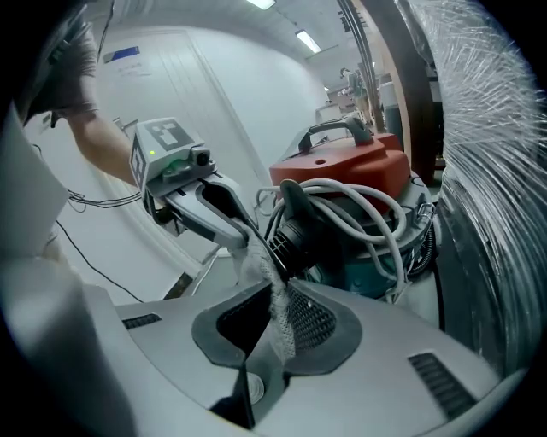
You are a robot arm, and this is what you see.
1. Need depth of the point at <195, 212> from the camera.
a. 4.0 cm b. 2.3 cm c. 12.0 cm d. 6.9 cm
c. 12.0 cm
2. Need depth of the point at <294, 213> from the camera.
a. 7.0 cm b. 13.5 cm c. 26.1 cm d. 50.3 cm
b. 13.5 cm
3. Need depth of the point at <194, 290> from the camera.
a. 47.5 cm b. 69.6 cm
b. 69.6 cm
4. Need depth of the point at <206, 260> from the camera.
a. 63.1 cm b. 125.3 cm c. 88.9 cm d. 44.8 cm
c. 88.9 cm
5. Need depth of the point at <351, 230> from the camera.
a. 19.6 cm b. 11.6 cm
b. 11.6 cm
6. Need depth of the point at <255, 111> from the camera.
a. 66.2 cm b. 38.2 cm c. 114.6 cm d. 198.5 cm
c. 114.6 cm
